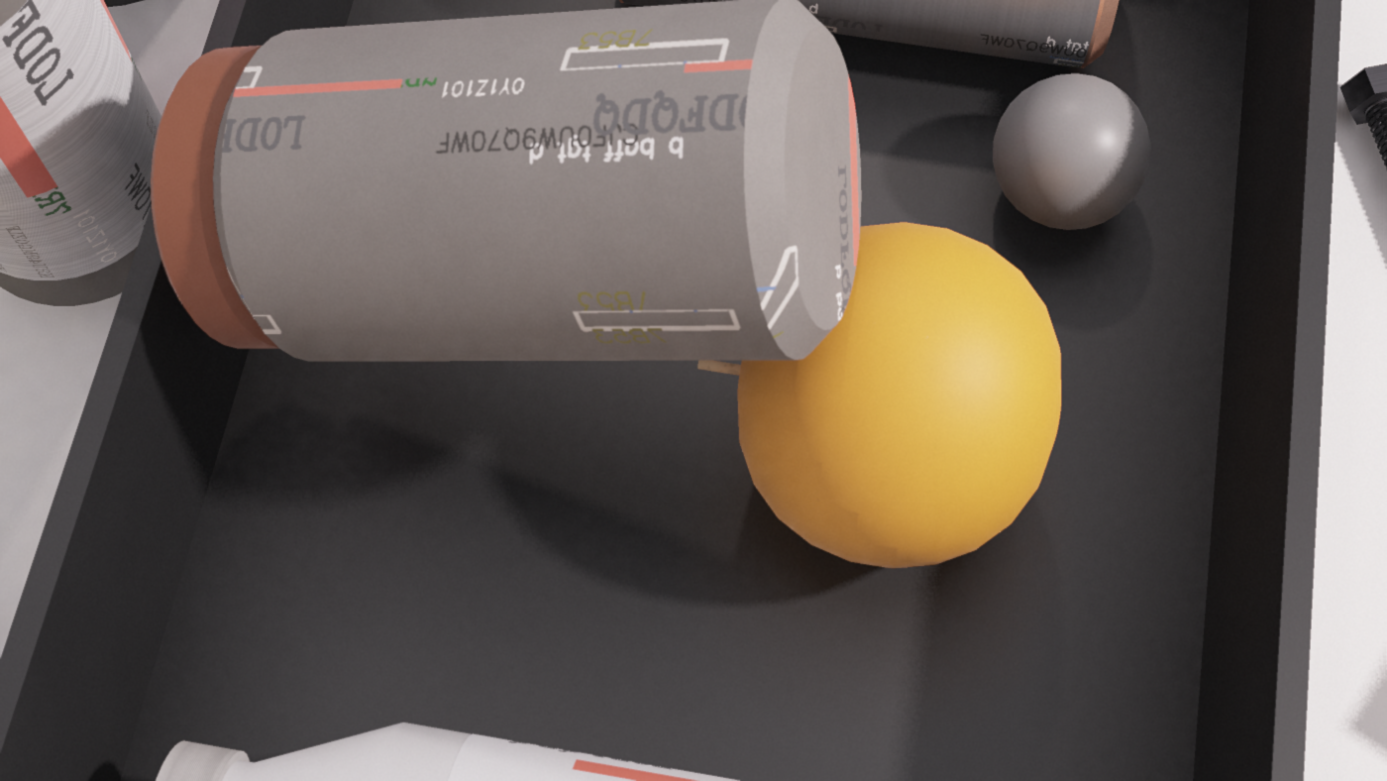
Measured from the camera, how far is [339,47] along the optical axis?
0.39m

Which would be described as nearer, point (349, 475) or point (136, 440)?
point (136, 440)

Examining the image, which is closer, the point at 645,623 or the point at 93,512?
the point at 93,512

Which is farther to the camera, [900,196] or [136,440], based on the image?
[900,196]

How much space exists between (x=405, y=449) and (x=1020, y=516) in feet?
0.51

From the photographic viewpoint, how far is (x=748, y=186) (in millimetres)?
350

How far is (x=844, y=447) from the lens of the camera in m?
0.41

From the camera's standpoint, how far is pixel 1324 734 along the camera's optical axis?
44.9cm

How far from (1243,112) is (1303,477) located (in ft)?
0.49

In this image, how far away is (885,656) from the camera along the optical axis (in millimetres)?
455

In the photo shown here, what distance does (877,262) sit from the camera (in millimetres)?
413

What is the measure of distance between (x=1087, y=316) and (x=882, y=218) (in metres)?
0.06

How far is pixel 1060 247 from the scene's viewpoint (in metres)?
0.50

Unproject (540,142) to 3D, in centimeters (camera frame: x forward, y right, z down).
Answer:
(36.3, -2.9, -4.8)

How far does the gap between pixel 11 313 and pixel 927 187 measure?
0.24 metres

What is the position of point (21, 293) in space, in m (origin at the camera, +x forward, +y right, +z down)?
(0.497, -0.176, -0.025)

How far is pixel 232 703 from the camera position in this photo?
453mm

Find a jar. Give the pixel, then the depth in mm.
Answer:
[518, 187], 364 mm
